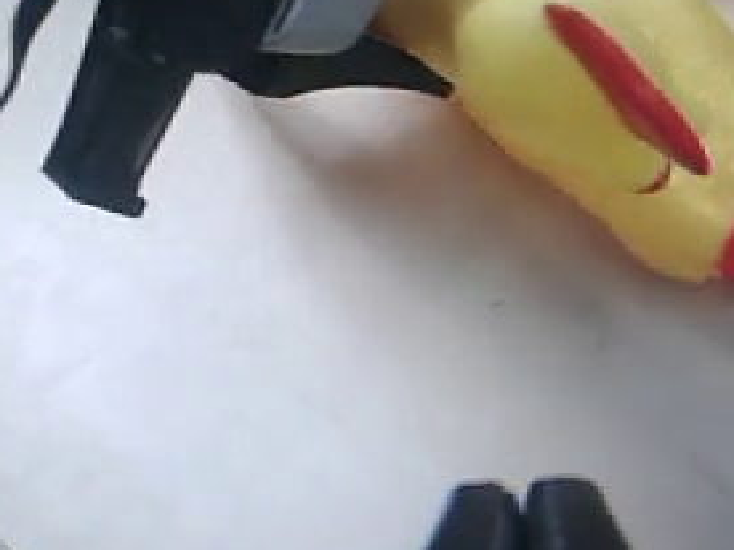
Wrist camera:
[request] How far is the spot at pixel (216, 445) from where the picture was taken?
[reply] About 0.441m
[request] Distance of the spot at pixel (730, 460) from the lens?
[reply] About 0.394m
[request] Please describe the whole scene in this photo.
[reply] A plain, pale surface fills most of the view, with soft shadows across it. At the upper left is a black object with a grey part, and beside it at the upper right is a yellow object with red details that resembles a rubber chicken, only partly in view. Two dark gripper fingertips appear at the bottom edge, toward the right.
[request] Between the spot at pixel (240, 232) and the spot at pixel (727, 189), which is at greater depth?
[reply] The spot at pixel (240, 232)
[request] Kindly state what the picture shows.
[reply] The picture shows a black object with a grey part and a partly visible yellow and red toy resembling a rubber chicken on a pale surface, with the dark tips of a gripper at the bottom edge.
